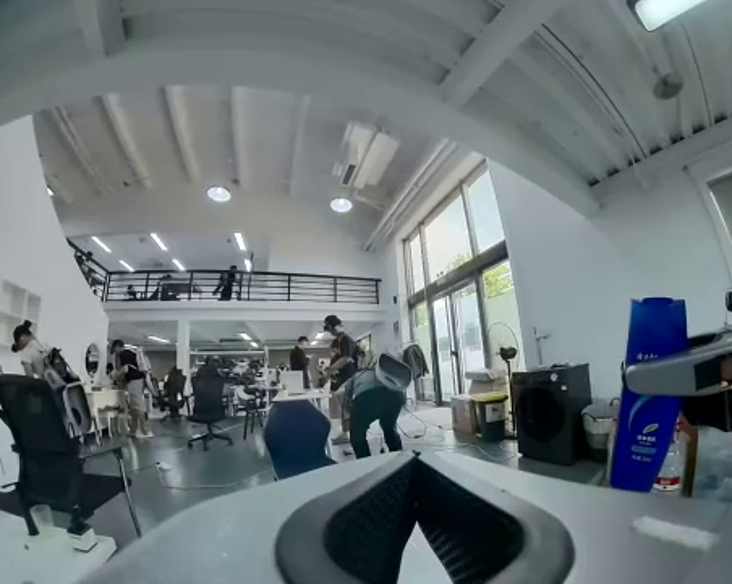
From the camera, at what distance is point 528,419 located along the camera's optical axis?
168.1 cm

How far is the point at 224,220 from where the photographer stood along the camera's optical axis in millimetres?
6624

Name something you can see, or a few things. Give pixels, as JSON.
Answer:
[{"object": "bottle", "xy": [650, 397]}]

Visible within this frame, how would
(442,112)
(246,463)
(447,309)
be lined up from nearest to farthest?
(442,112) → (246,463) → (447,309)

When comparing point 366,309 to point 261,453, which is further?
point 366,309

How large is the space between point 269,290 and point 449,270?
4.483 metres

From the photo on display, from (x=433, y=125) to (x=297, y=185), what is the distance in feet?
18.714

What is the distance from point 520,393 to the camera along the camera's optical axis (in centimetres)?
181.7

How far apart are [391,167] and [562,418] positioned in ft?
18.405

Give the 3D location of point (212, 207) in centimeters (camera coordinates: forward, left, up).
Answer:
(657.5, 432.3, 245.0)

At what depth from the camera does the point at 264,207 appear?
6799 mm

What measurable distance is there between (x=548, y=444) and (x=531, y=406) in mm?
363

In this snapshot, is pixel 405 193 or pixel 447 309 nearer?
pixel 447 309

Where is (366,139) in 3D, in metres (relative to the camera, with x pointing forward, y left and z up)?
(4.423, 0.062, 2.878)

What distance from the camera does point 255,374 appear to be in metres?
5.571

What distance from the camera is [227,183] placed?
237.27 inches

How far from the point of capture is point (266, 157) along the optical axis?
218.80 inches

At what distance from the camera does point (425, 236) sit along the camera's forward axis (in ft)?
18.663
